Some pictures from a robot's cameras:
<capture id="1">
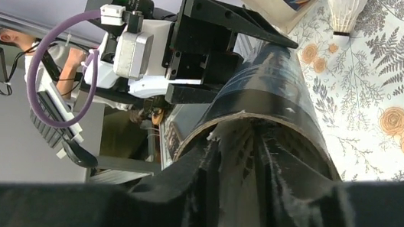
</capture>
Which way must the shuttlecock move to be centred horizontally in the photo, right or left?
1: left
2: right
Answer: 1
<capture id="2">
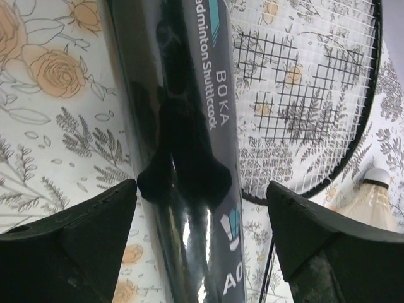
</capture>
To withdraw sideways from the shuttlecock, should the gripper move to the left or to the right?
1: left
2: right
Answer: 1
